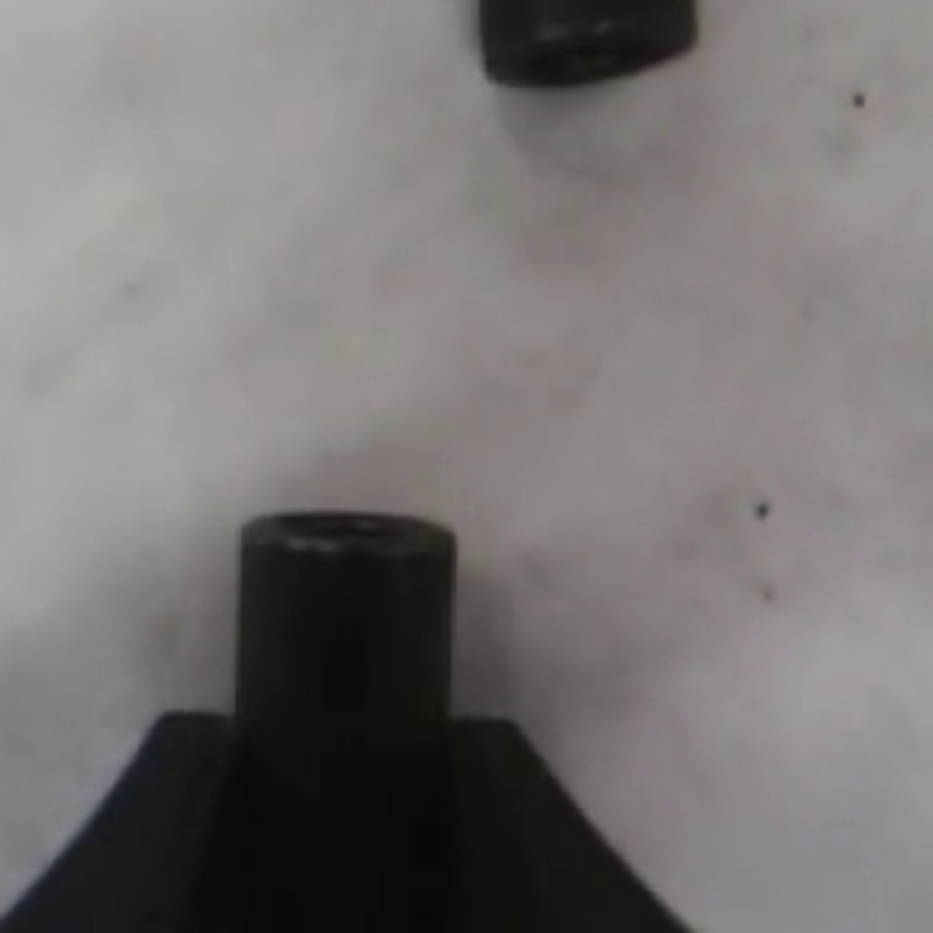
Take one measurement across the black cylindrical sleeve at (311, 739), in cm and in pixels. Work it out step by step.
True size ≈ 1.7 cm
Edges: (232, 738), (445, 742)
Apparent size = sqrt((445 - 232)^2 + (742 - 738)^2) = 213 px
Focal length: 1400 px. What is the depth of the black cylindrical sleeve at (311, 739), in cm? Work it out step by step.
Distance = focal length * true size / apparent size = 1400 * 1.7 / 213 = 11.2 cm
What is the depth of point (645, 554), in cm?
12.8
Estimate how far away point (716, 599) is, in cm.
12.9
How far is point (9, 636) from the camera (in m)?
0.125
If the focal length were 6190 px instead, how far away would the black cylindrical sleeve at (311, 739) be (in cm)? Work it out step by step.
Distance = focal length * true size / apparent size = 6190 * 1.7 / 213 = 49.4 cm
